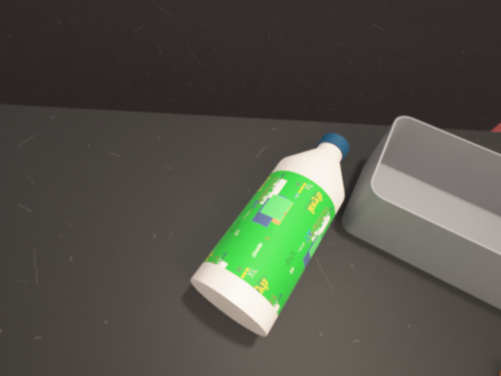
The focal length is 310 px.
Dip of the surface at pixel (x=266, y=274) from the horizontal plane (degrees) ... 22°
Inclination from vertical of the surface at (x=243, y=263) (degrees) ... 83°
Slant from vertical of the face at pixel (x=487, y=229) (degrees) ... 90°
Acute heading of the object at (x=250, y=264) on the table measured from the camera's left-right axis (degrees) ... 57°
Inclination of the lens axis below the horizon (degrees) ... 59°
